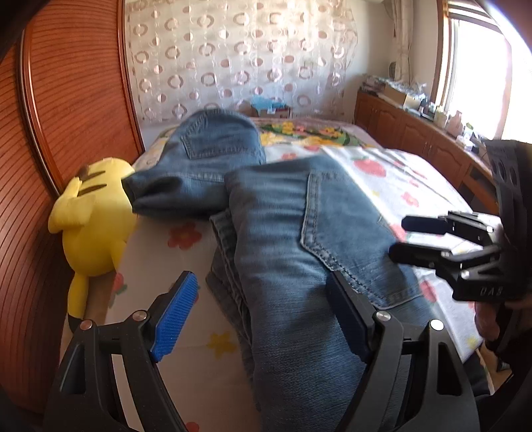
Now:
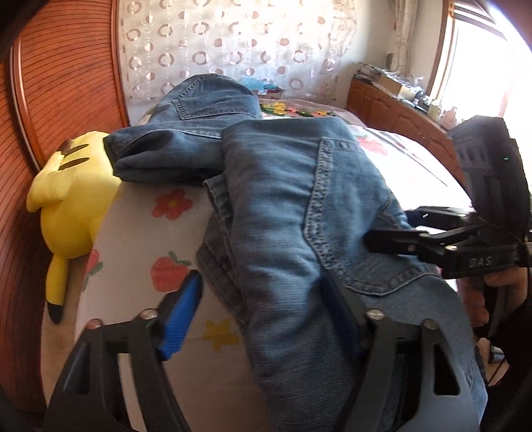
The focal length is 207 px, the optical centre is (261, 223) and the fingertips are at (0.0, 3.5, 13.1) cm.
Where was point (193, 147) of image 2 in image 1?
[198, 191]
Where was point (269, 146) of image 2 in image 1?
[265, 183]
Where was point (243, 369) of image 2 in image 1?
[239, 372]
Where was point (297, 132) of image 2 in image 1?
[289, 169]
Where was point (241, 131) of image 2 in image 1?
[242, 174]
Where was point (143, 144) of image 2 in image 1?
[157, 186]
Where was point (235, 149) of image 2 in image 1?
[237, 189]
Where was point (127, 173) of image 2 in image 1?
[144, 211]
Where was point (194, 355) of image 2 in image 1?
[198, 360]
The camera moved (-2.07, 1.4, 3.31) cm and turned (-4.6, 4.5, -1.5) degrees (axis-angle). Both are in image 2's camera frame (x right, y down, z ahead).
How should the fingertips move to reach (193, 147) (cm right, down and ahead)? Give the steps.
Same point in image 1: (198, 191)
Lens distortion: too large to triangulate
Depth by eye ≈ 16.0 cm
Right of the camera ≈ -5.8 cm
Down from the camera ≈ -6.5 cm
From the fingertips = (right, down, depth) − fingertips = (-5.8, -6.5, 16.0) − (0.0, 3.5, 13.1) = (-5.8, -10.0, 2.9) cm
Between the fingers? no
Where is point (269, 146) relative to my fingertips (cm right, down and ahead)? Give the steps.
Same point in image 1: (265, 183)
Lens distortion: too large to triangulate
Depth by eye ≈ 14.0 cm
Right of the camera ≈ 0.6 cm
Down from the camera ≈ -5.5 cm
From the fingertips = (right, down, depth) − fingertips = (0.6, -5.5, 14.0) − (0.0, 3.5, 13.1) = (0.6, -9.0, 0.9) cm
Between the fingers? no
